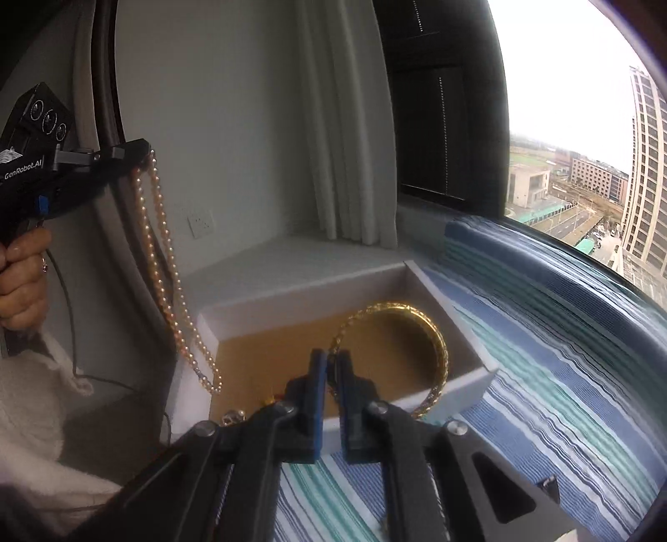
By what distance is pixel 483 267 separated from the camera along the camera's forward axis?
592 mm

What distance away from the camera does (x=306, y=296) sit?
1.742 ft

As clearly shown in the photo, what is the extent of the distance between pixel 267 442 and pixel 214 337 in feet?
1.793

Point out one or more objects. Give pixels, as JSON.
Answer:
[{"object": "beaded necklace", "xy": [159, 284]}, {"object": "gold bangle", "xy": [434, 334]}]

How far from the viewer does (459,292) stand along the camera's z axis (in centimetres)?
58.3

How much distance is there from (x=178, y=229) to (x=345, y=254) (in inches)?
24.17

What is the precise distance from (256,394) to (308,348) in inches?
5.58

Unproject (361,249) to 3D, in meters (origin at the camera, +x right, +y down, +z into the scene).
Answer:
(0.107, -0.128, 0.826)

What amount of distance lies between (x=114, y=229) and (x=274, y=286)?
524 millimetres

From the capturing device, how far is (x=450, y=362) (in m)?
0.385

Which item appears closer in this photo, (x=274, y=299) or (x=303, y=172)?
(x=274, y=299)

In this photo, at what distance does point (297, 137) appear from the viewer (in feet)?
2.772

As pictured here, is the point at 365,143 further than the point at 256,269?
No

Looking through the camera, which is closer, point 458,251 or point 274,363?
point 274,363

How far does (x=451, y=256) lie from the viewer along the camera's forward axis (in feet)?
2.232

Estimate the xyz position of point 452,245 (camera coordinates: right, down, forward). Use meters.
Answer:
(0.353, -0.123, 0.666)

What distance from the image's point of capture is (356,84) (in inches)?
21.62

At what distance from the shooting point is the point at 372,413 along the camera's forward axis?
0.255 feet
